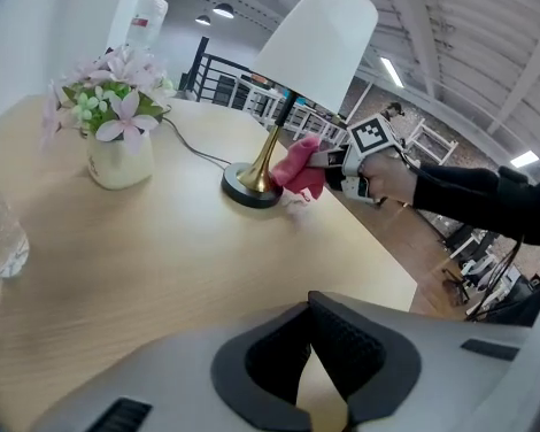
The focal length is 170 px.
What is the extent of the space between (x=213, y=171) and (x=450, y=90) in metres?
4.425

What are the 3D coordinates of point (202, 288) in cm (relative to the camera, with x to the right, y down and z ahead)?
(-8.1, 8.5, 19.7)

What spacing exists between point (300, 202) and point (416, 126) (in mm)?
4633

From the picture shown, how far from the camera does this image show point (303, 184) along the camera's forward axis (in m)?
0.369

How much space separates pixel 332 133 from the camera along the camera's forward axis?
3.953 meters

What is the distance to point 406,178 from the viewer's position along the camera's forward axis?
225 mm

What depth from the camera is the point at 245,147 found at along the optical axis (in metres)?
0.517

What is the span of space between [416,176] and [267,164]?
0.906ft

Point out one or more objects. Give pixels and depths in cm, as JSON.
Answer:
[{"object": "cloth", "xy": [300, 167], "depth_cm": 35.8}, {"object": "gold stem", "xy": [270, 146], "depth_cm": 31.1}]

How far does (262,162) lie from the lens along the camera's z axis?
1.087ft

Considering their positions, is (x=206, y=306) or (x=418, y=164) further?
(x=418, y=164)

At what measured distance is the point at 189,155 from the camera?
37.7 centimetres

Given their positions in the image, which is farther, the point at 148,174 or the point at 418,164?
the point at 148,174

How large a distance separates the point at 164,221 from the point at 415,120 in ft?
16.331

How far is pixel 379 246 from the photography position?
391 mm

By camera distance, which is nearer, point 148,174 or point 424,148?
point 148,174

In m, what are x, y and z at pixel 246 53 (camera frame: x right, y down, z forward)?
(-0.932, -4.737, 3.986)

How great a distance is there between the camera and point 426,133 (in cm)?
272.2
